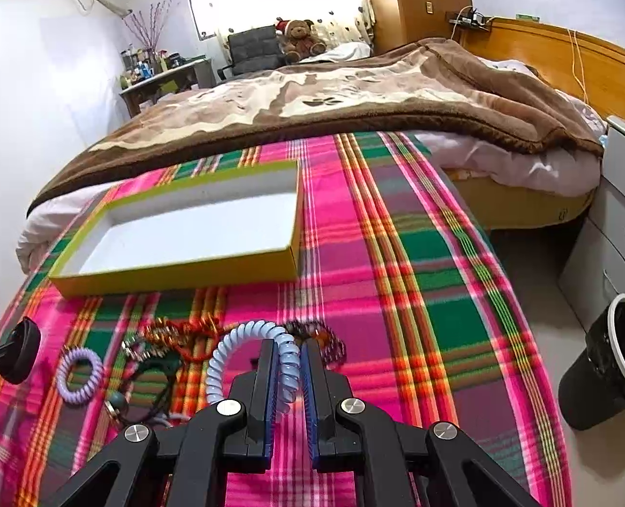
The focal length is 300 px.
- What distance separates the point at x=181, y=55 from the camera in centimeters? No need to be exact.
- 210 centimeters
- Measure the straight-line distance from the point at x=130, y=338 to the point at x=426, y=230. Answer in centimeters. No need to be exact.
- 27 centimeters
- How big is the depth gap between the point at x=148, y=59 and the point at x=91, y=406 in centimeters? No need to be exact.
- 183 centimeters
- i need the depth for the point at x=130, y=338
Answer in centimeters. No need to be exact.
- 20 centimeters
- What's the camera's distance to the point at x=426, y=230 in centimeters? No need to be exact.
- 25 centimeters
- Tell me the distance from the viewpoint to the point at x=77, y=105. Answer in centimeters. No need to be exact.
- 140 centimeters
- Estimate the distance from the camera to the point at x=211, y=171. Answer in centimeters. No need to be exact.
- 41 centimeters
